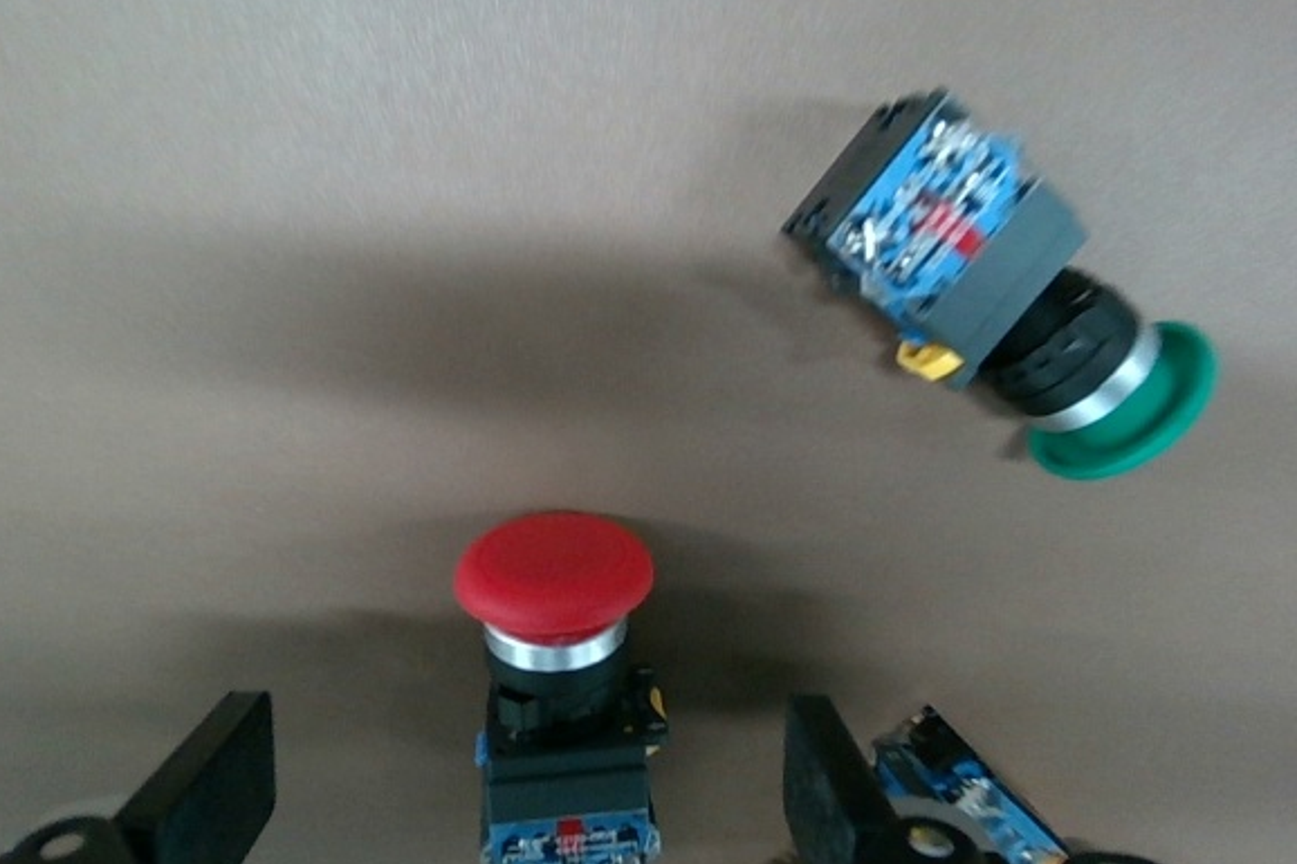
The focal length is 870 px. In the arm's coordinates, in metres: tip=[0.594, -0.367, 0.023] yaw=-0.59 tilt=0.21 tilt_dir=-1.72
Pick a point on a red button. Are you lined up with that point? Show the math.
Red button: at (564, 701)
Going straight down, the gripper lands at: (530, 697)
Gap right in the picture ≈ 0.006 m
Gap up in the picture ≈ -0.002 m
Picture right, in the arm's axes = (cos(yaw), sin(yaw)) = (cos(-0.59), sin(-0.59)) = (0.831, -0.556)
Picture up, in the arm's axes = (-sin(yaw), cos(yaw)) = (0.556, 0.831)
Move = gap right × picture right + gap up × picture up = 0.006 × (0.831, -0.556) + (-0.002) × (0.556, 0.831) = (0.004, -0.005) m
Goal = tip + move = (0.594, -0.367) + (0.004, -0.005) = (0.598, -0.372) m
Length of the move = √(0.004² + (-0.005)²) = 0.006 m
Lined up (within 0.02 m)? 0.006 < 0.02, so yes
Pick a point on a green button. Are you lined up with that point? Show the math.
Green button: at (1006, 295)
Going straight down, the gripper lands at: (530, 697)
Gap right in the picture ≈ 0.089 m
Gap up in the picture ≈ 0.075 m
Picture right, in the arm's axes = (cos(yaw), sin(yaw)) = (cos(-0.59), sin(-0.59)) = (0.831, -0.556)
Picture up, in the arm's axes = (-sin(yaw), cos(yaw)) = (0.556, 0.831)
Move = gap right × picture right + gap up × picture up = 0.089 × (0.831, -0.556) + 0.075 × (0.556, 0.831) = (0.116, 0.013) m
Goal = tip + move = (0.594, -0.367) + (0.116, 0.013) = (0.710, -0.354) m
Length of the move = √(0.116² + 0.013²) = 0.117 m
Lined up (within 0.02 m)? 0.117 ≥ 0.02, so no
